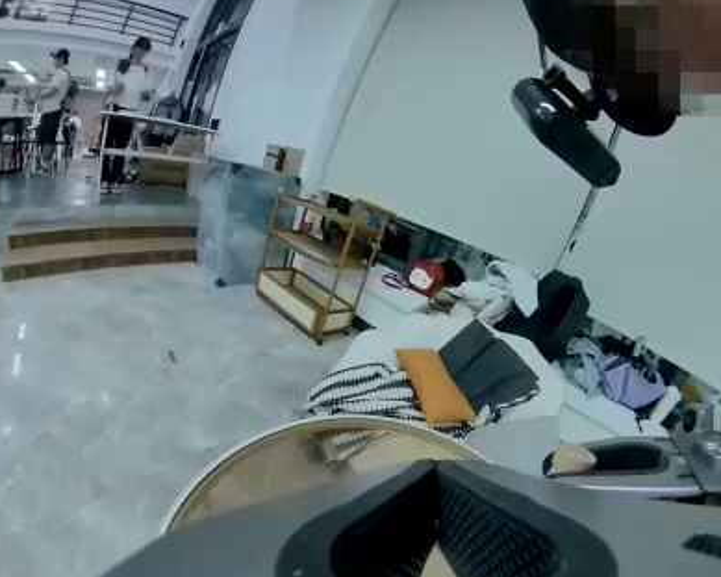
[INFO] the spot at pixel (393, 301) distance to camera: 1.56 m.
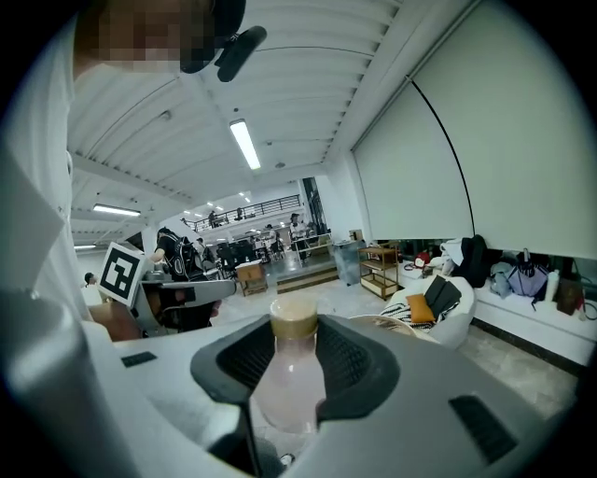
[INFO] the spot at pixel (354, 212) distance to camera: 2.61 m.
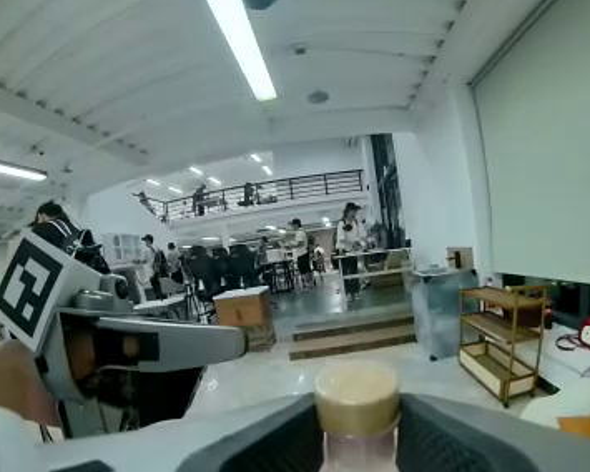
[INFO] the spot at pixel (333, 44) distance to camera: 1.90 m.
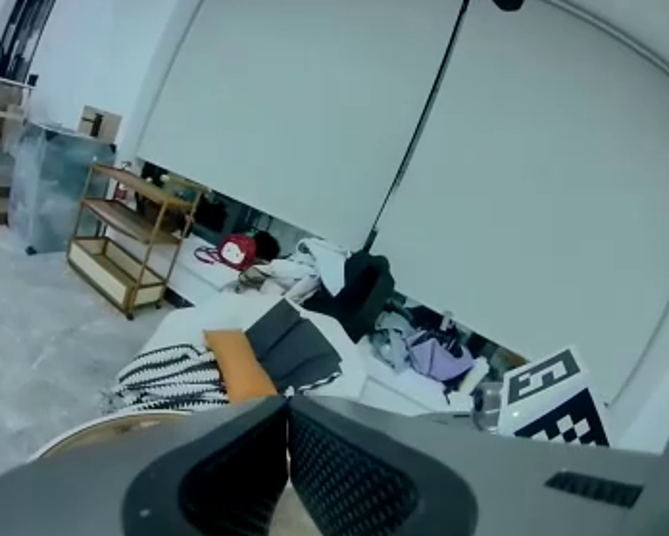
[INFO] the spot at pixel (346, 150) distance to camera: 1.47 m.
